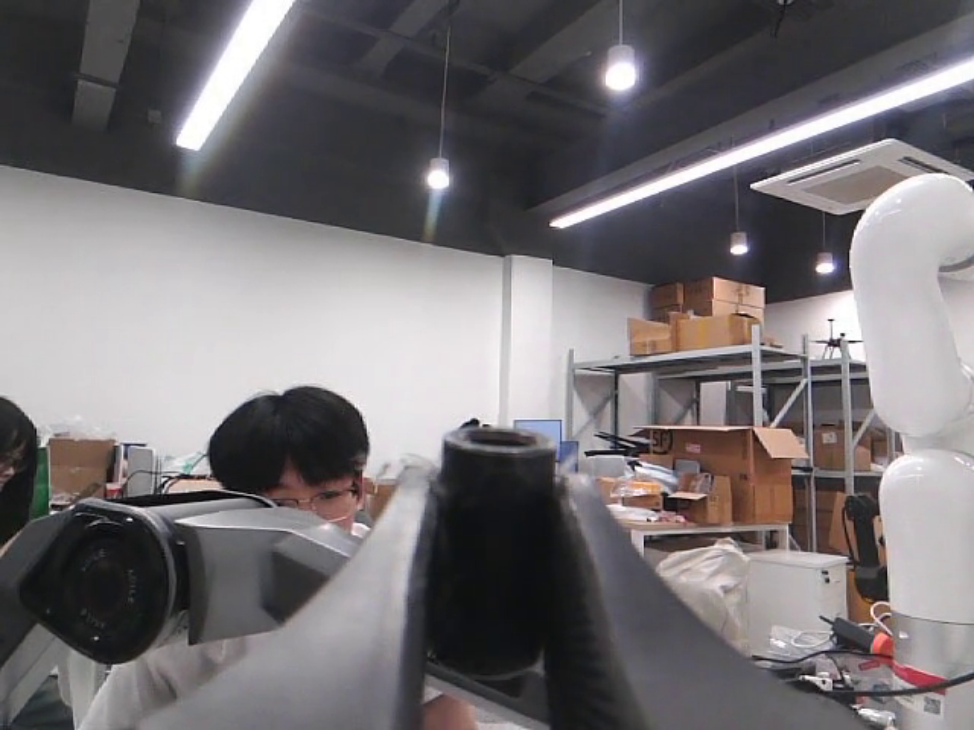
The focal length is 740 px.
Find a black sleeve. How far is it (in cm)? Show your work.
Location: (489, 564)
Edges: (485, 677), (501, 428)
Apparent size = sqrt((501 - 485)^2 + (677 - 428)^2) = 250 px
Physical size: about 3.7 cm
Distance = focal length * physical size / apparent size = 740 * 3.7 / 250 = 11.0 cm
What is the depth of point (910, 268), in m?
0.746
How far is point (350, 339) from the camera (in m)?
4.105
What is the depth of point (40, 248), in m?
3.395
